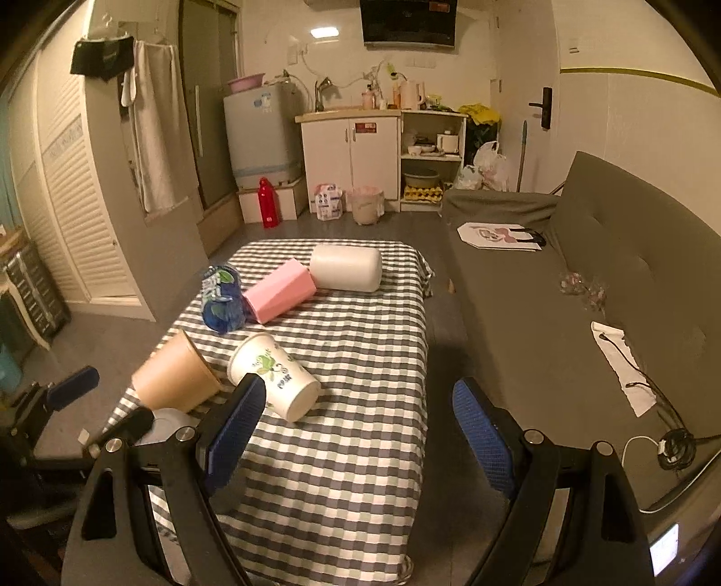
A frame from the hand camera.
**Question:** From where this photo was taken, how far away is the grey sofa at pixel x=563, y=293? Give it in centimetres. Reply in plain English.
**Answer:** The grey sofa at pixel x=563, y=293 sits 73.1 centimetres from the camera.

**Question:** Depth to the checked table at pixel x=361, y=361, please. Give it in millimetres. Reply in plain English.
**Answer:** The checked table at pixel x=361, y=361 appears at a camera distance of 331 millimetres.

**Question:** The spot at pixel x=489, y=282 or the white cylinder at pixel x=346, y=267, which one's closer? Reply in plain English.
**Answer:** Between the white cylinder at pixel x=346, y=267 and the spot at pixel x=489, y=282, the one more in the foreground is the white cylinder at pixel x=346, y=267.

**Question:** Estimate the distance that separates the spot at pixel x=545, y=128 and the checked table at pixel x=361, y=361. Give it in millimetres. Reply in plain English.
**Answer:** The actual distance between the spot at pixel x=545, y=128 and the checked table at pixel x=361, y=361 is close to 1629 millimetres.

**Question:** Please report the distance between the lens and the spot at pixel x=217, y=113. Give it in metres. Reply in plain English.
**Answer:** From the lens, the spot at pixel x=217, y=113 is about 1.503 metres away.

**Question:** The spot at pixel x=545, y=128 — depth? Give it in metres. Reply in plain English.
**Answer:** From the lens, the spot at pixel x=545, y=128 is about 1.056 metres away.

